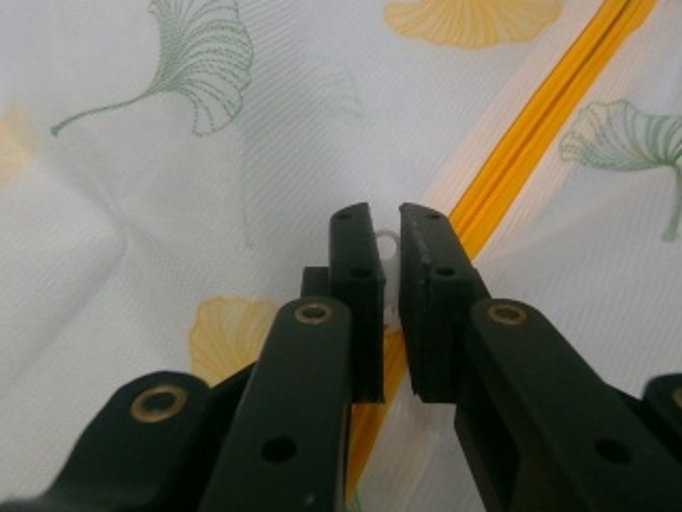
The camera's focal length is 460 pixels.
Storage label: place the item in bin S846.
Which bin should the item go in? Bin S846
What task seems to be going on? The gripper seems to be working an orange zipper on a patterned white fabric item.
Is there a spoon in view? No, there is no spoon in view.
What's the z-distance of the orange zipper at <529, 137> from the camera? 12.7 centimeters, roughly.
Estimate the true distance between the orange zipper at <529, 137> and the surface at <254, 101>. It comes to 7.8 centimeters.
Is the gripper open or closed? The gripper is nearly closed, with a narrow gap between its fingers.
